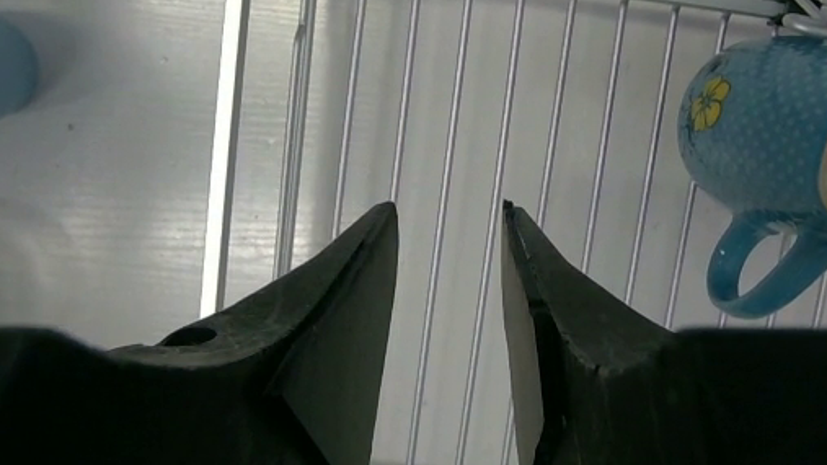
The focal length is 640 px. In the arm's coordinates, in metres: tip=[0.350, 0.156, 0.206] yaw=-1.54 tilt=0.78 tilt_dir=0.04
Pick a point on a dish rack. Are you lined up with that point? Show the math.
Dish rack: pixel (459, 85)
Where the gripper would land if lowered straight down: (466, 138)
Offset right in the picture ≈ -0.004 m
Offset up in the picture ≈ 0.028 m
Picture right, in the arm's axes = (cos(yaw), sin(yaw)) = (cos(-1.54), sin(-1.54)) = (0.031, -1.000)
Picture up, in the arm's axes = (-sin(yaw), cos(yaw)) = (1.000, 0.031)
Move = offset right × picture right + offset up × picture up = -0.004 × (0.031, -1.000) + 0.028 × (1.000, 0.031) = (0.028, 0.005) m
New position = tip + move = (0.350, 0.156) + (0.028, 0.005) = (0.378, 0.161) m
Distance to move = √(0.028² + 0.005²) = 0.028 m
Lined up (within 0.02 m)? 0.028 ≥ 0.02, so no
